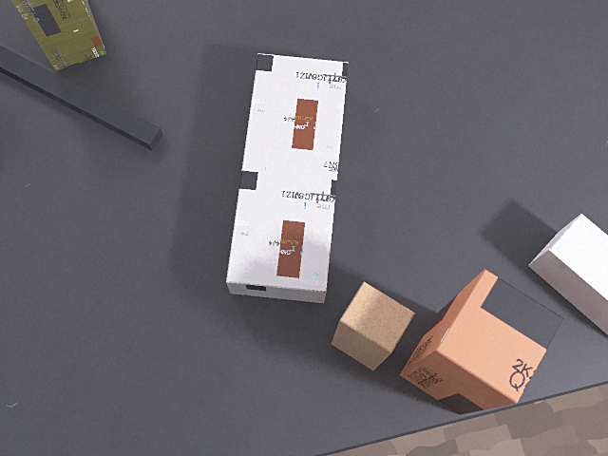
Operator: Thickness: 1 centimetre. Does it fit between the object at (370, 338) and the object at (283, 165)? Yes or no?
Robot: Yes
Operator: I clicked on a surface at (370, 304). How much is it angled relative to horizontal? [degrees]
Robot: 0
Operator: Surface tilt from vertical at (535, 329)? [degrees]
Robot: 90
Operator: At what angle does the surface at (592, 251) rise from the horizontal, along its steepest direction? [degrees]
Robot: 0
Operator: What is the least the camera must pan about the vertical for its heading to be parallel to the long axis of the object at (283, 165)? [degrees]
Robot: 3
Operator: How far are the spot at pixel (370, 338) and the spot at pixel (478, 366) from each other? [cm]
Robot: 7
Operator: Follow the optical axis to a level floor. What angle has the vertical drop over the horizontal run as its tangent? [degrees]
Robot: 73
